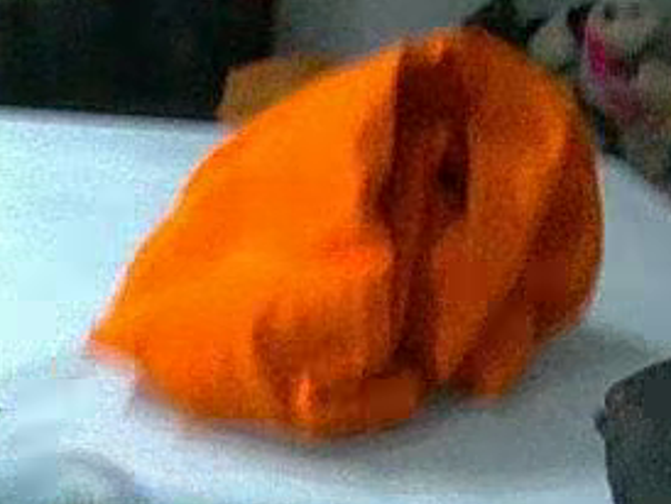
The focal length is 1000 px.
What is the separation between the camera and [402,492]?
31.5 cm

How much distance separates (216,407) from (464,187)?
12.1 centimetres

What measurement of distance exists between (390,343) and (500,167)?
0.082m

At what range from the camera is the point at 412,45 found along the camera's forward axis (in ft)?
1.248

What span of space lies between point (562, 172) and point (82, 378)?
19.8 cm

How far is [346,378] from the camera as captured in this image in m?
0.331

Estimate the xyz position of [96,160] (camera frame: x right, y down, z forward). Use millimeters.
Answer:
(-198, -76, 816)

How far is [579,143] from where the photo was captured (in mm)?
390

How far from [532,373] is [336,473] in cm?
14.3

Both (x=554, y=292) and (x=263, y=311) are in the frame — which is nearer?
(x=263, y=311)

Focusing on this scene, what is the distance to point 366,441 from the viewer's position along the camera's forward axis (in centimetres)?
34.8

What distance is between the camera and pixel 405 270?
1.148 feet

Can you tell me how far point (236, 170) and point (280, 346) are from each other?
0.316 ft

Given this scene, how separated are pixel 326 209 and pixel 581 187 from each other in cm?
10.3

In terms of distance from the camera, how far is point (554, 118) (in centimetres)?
38.7

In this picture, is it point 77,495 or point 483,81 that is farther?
point 483,81

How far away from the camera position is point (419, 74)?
37.9 centimetres

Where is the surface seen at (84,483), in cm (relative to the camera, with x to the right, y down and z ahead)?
(-7.8, 7.2, 29.4)

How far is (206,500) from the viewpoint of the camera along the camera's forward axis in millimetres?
294

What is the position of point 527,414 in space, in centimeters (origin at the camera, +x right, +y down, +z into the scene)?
(7.4, 6.4, 38.9)
